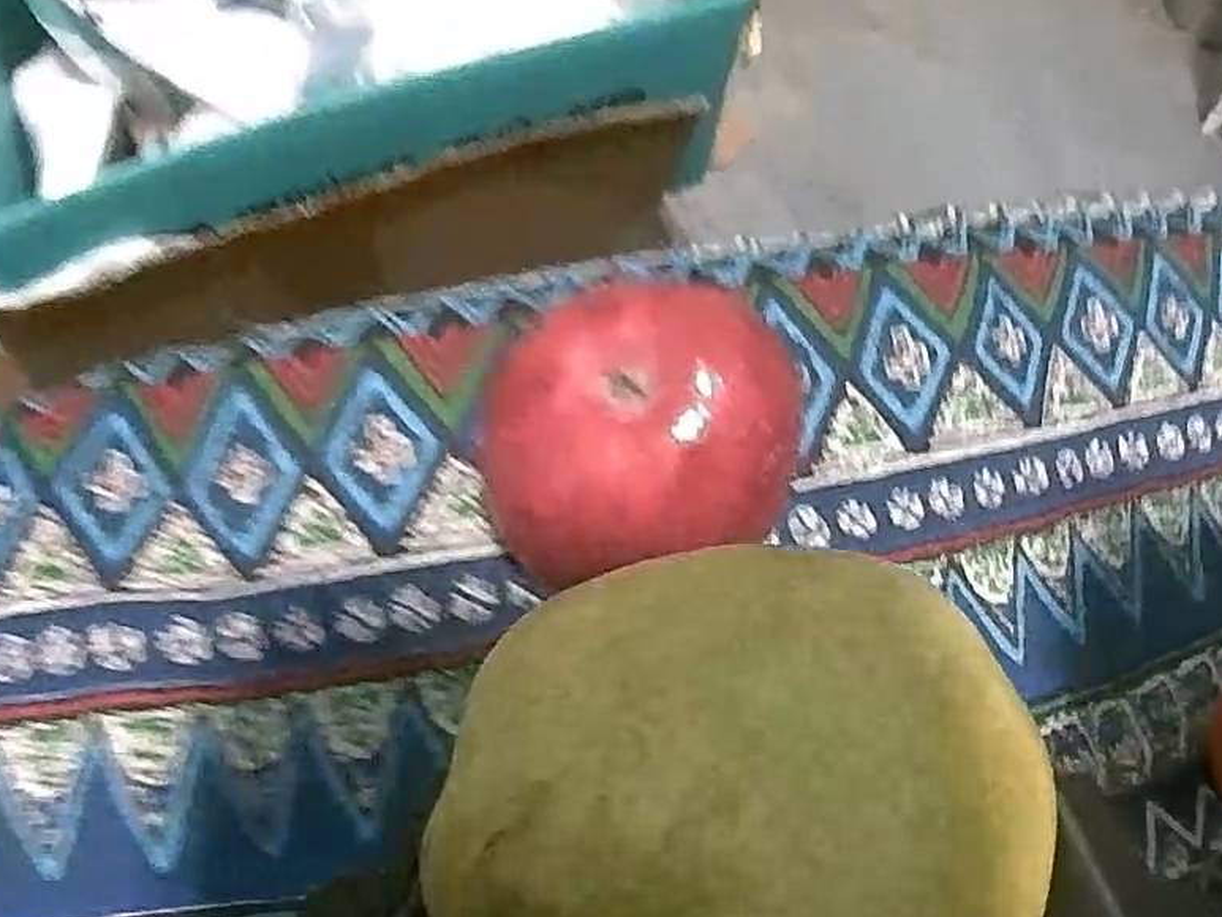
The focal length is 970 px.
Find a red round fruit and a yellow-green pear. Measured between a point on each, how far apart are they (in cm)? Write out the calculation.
Red round fruit: at (645, 427), depth: about 18.8 cm
Yellow-green pear: at (732, 808), depth: about 7.9 cm
Difference across the image: about 4.7 cm
Depth difference = 18.8 - 7.9 = 10.9 cm
Distance = sqrt(difference across the image^2 + depth difference^2) = sqrt(4.7^2 + 10.9^2) = 11.9 cm
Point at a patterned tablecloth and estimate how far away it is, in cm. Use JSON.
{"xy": [163, 569], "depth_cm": 19.7}
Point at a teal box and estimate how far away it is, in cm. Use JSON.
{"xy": [353, 143], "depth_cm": 33.4}
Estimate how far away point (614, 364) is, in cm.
18.9
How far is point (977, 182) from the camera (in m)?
0.907
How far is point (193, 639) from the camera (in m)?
0.193
